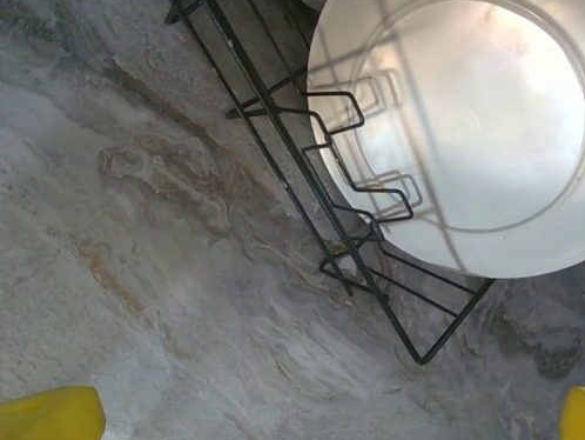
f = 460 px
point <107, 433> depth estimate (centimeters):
33.1
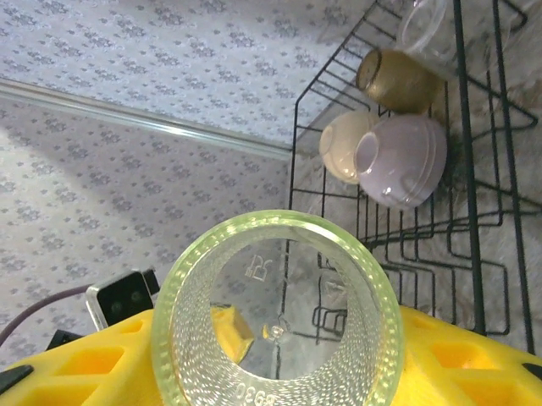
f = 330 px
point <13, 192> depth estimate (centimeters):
76.9
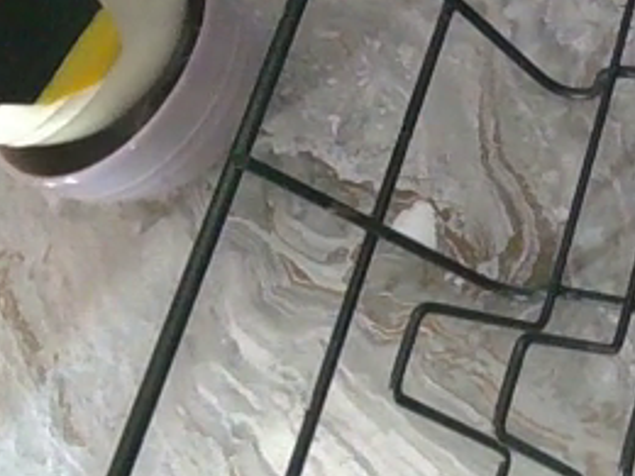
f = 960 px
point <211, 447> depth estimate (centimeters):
36.9
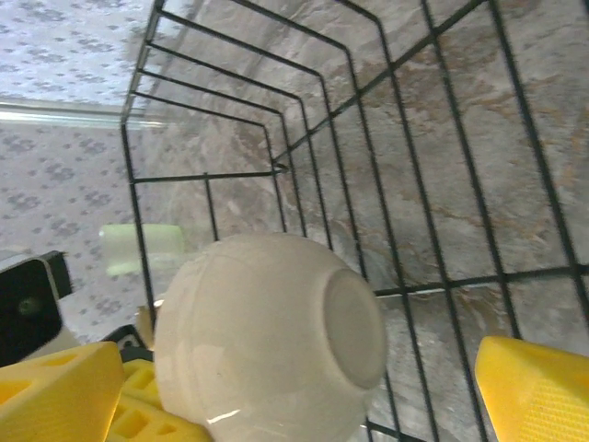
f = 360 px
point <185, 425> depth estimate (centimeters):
12.8
